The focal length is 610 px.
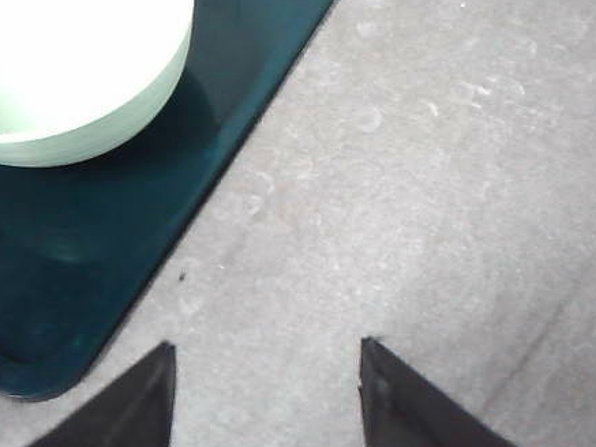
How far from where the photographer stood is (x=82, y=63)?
29.8 cm

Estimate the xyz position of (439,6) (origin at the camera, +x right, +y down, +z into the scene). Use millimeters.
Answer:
(75, -115, 330)

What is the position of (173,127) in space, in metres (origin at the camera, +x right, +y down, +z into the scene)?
(-0.059, -0.046, 0.291)

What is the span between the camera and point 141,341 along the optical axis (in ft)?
0.819

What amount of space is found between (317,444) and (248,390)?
33mm

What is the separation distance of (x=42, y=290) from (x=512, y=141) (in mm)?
221

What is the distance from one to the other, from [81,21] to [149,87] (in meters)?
0.099

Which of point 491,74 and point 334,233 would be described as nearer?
point 334,233

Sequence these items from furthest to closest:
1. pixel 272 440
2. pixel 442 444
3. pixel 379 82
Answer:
pixel 379 82, pixel 272 440, pixel 442 444

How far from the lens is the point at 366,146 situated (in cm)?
29.2

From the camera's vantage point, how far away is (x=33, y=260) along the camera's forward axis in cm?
26.0

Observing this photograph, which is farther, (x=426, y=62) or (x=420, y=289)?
(x=426, y=62)

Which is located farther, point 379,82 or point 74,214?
point 379,82

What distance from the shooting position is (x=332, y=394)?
9.59 inches

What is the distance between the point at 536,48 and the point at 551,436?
0.188 metres

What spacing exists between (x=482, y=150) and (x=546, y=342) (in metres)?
0.091

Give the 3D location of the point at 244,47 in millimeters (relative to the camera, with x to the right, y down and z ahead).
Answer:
(-27, -90, 312)

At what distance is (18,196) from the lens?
27.3 centimetres

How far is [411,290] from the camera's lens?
0.860ft

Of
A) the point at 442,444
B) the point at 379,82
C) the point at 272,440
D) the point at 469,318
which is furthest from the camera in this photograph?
the point at 379,82

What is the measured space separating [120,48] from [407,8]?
150 mm

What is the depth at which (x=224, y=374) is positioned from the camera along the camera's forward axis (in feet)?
0.806

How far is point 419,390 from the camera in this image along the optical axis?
0.103 meters
